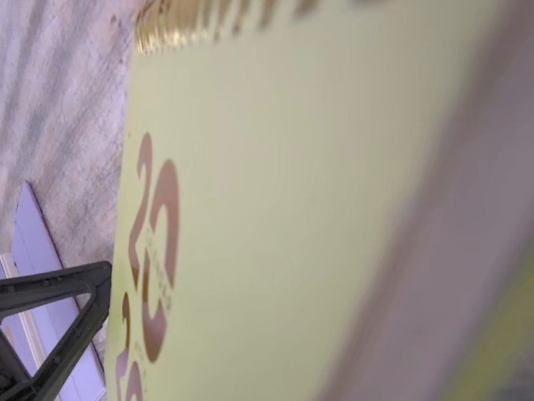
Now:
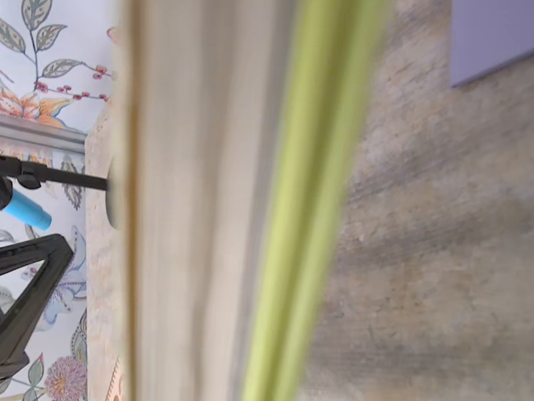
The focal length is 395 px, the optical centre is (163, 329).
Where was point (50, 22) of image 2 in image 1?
out of view
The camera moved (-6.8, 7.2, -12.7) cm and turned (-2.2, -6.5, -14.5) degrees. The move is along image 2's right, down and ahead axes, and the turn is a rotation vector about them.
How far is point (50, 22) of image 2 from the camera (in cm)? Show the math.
Same point in image 1: out of view, so can't triangulate
Estimated depth ≈ 53.9 cm
